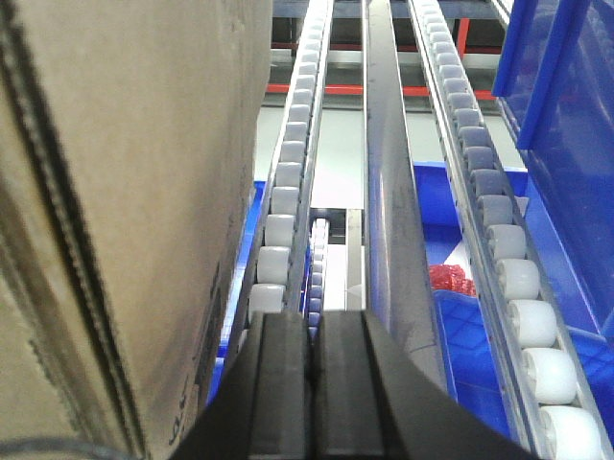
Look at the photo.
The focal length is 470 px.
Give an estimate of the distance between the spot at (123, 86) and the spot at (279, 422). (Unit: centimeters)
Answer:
6.6 cm
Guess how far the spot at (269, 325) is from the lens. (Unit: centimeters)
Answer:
10.1 cm
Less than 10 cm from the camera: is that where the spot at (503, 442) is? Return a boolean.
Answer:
true
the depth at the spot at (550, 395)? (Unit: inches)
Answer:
10.3 in
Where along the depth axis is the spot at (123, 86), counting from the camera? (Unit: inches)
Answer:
3.5 in
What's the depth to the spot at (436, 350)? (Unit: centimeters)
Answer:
27.2 cm
